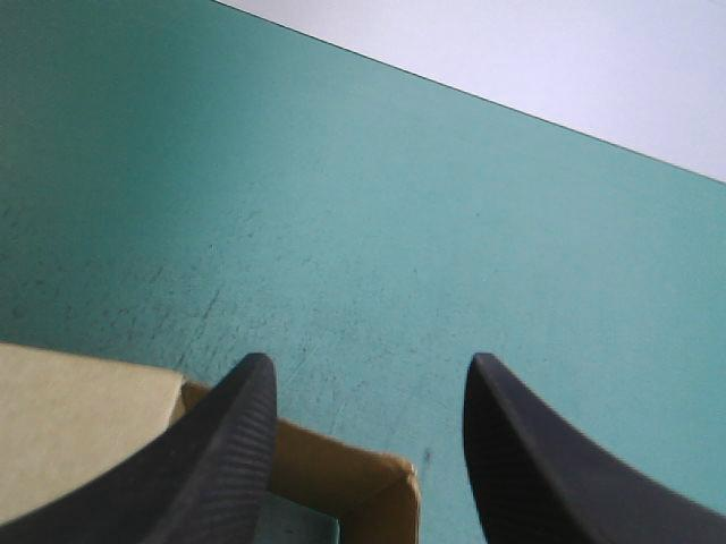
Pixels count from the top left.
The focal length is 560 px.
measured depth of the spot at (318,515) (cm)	38.6
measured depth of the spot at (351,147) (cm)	52.0
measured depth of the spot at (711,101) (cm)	58.2
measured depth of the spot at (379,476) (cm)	29.6
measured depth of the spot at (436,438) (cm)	42.5
